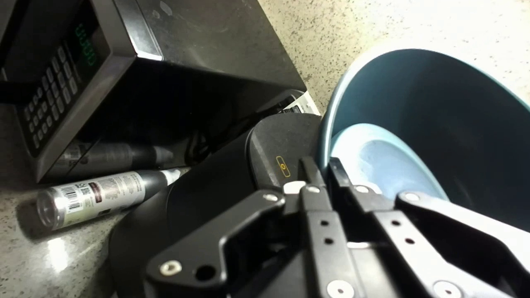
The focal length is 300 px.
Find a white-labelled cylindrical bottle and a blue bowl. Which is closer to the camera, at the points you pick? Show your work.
White-labelled cylindrical bottle: at (108, 196), depth ≈ 40.8 cm
Blue bowl: at (439, 111), depth ≈ 23.5 cm
Comparison: 23.5 < 40.8
Answer: blue bowl
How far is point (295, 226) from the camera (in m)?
0.121
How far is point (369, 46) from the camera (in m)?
0.484
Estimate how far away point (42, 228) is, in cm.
38.1
